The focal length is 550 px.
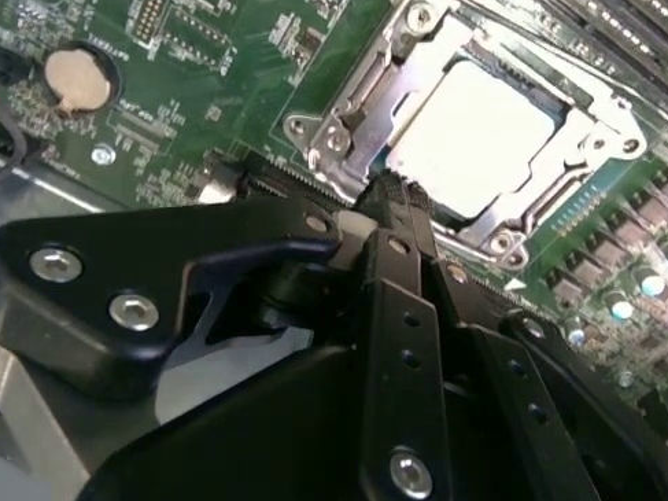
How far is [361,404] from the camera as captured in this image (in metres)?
0.071

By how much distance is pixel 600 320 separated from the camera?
0.216 meters

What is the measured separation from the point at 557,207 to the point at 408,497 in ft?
0.499

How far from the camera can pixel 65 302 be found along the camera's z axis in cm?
6.8

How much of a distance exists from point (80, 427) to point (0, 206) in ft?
0.456

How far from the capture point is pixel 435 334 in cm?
9.2

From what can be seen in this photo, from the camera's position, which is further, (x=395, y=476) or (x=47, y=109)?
(x=47, y=109)

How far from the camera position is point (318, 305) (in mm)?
112

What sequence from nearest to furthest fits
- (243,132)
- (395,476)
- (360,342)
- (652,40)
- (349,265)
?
1. (395,476)
2. (360,342)
3. (349,265)
4. (652,40)
5. (243,132)

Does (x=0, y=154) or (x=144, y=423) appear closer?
(x=144, y=423)

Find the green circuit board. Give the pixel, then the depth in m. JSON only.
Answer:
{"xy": [195, 35], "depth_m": 0.165}

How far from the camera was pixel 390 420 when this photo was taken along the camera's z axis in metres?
0.069

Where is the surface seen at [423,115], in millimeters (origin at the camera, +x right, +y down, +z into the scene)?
(27, -41, 165)

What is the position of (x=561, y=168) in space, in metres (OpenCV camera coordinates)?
(0.074, -0.027, 0.173)

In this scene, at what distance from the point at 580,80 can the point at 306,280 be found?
11.3 cm

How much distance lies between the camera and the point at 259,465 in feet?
0.210

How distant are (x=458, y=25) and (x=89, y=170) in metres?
0.135

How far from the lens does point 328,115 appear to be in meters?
0.171

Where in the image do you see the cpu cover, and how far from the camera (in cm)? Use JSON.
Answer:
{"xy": [346, 117], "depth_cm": 17.0}
